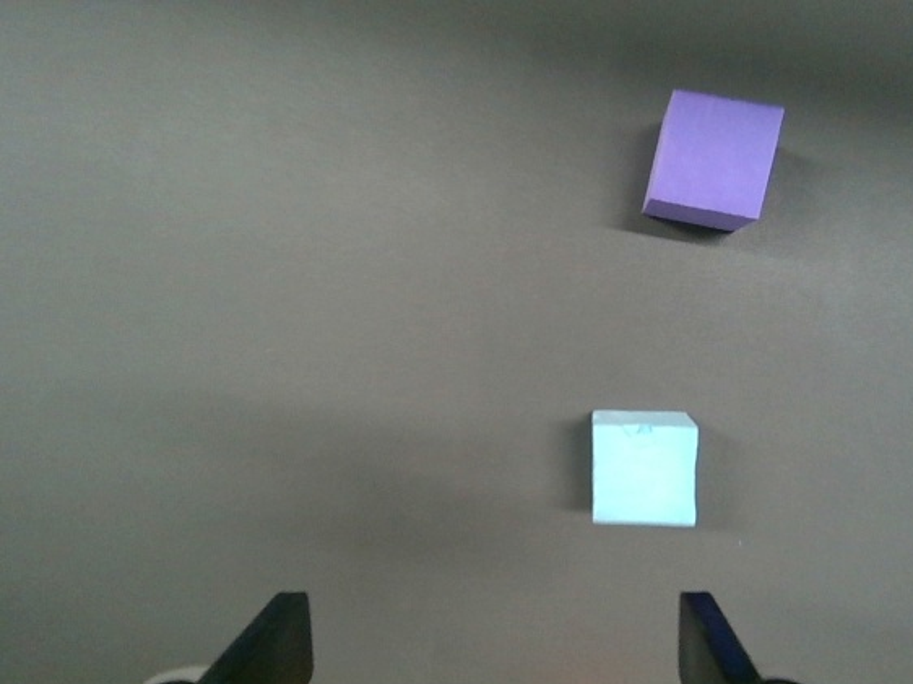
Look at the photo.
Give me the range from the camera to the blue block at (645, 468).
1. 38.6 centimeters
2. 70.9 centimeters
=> 1. 38.6 centimeters
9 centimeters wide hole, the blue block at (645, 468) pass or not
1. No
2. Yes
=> 2. Yes
